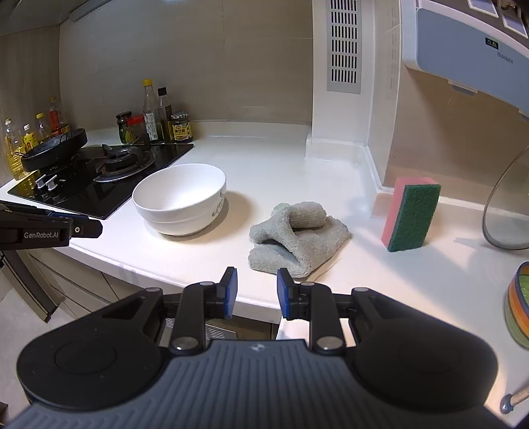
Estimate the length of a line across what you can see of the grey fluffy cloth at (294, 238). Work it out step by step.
True size ≈ 13.2 cm
Edge pixels: (257, 270), (326, 212)
Apparent size = sqrt((326 - 257)^2 + (270 - 212)^2) = 90 px
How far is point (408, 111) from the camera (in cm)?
29.8
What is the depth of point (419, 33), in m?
0.178
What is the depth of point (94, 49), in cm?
71.1
